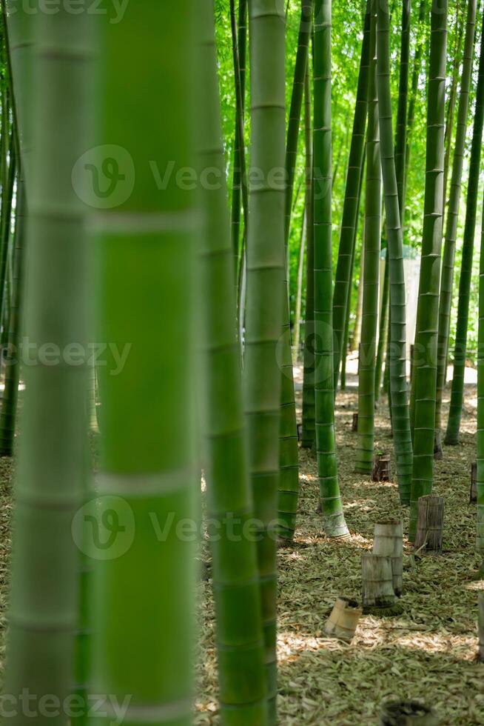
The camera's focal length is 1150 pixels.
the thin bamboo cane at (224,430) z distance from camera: 257.9 centimetres.
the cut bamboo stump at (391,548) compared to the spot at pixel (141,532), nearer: The spot at pixel (141,532).
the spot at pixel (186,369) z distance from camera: 210.1 centimetres.
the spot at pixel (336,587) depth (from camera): 510.8 centimetres.
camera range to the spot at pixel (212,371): 259.6 centimetres.
